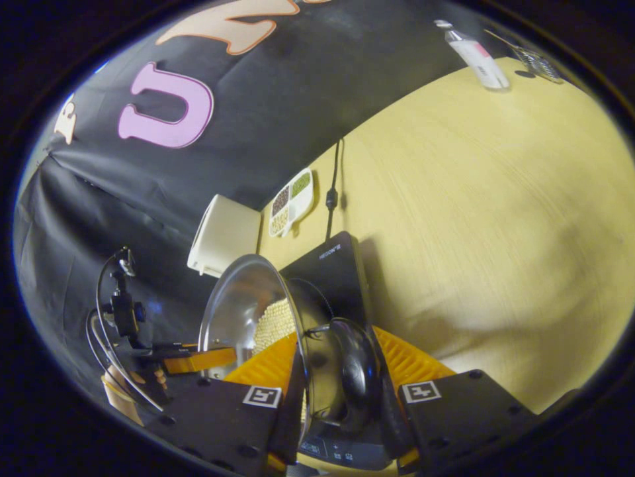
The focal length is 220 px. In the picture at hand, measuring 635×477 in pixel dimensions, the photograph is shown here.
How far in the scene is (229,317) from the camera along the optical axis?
27.1cm

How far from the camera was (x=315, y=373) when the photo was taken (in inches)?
4.26

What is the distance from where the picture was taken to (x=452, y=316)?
165 mm

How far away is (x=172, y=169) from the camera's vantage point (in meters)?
0.526

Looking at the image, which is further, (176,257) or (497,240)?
(176,257)

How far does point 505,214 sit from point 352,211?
0.241 meters

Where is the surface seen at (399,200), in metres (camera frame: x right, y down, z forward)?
(0.115, -0.062, 0.282)

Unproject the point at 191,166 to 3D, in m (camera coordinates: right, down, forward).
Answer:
(-0.386, -0.247, 0.530)

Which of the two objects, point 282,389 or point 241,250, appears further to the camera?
point 241,250

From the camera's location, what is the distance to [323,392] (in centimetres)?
10.3

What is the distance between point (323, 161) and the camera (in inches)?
20.47

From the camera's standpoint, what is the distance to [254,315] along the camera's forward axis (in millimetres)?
256

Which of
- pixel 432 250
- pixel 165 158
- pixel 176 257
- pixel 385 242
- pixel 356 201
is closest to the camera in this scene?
pixel 432 250

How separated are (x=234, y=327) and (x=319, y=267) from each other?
161 mm

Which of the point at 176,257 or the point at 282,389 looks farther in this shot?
the point at 176,257

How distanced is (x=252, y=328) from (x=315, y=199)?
327 millimetres

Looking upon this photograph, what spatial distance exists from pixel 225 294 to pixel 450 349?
0.290 m

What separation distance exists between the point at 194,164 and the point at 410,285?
64.7cm

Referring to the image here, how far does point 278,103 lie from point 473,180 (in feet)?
1.434

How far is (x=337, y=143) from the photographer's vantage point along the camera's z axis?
0.470 metres

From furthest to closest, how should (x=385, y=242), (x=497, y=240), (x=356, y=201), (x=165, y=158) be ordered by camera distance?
1. (x=165, y=158)
2. (x=356, y=201)
3. (x=385, y=242)
4. (x=497, y=240)

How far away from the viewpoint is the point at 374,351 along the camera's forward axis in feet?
0.311

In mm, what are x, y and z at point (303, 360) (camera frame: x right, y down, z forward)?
(-9, 80, 104)
